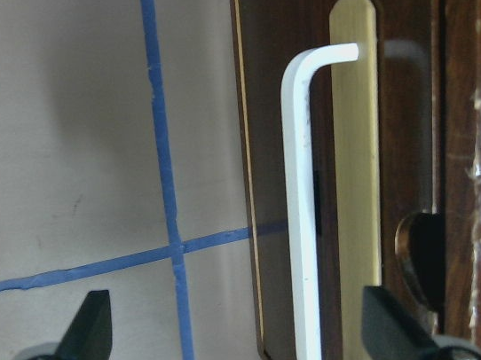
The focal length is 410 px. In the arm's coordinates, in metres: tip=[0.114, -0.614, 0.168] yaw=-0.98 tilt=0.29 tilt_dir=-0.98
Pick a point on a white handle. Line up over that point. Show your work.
White handle: at (299, 73)
Going straight down, the gripper lands at: (157, 199)
Offset right in the picture ≈ 0.033 m
Offset up in the picture ≈ 0.086 m
Picture right, in the arm's axes = (cos(yaw), sin(yaw)) = (cos(-0.98), sin(-0.98)) = (0.557, -0.830)
Picture up, in the arm's axes = (-sin(yaw), cos(yaw)) = (0.830, 0.557)
Move = offset right × picture right + offset up × picture up = 0.033 × (0.557, -0.830) + 0.086 × (0.830, 0.557) = (0.090, 0.021) m
Goal = tip + move = (0.114, -0.614) + (0.090, 0.021) = (0.204, -0.593) m
Length of the move = √(0.090² + 0.021²) = 0.092 m
Lined up before moving (within 0.02 m)? 0.092 ≥ 0.02, so no
